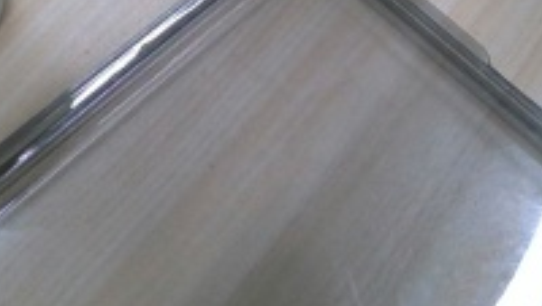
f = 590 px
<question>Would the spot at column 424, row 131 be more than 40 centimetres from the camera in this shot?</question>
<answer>No</answer>
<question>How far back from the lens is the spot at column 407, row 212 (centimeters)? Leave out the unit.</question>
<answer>16.8</answer>
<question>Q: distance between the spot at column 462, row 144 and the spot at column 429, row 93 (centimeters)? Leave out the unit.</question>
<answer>1.8</answer>
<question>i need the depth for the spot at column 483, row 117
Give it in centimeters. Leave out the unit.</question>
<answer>18.0</answer>
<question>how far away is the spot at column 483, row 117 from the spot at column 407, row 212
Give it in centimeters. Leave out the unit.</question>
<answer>3.9</answer>
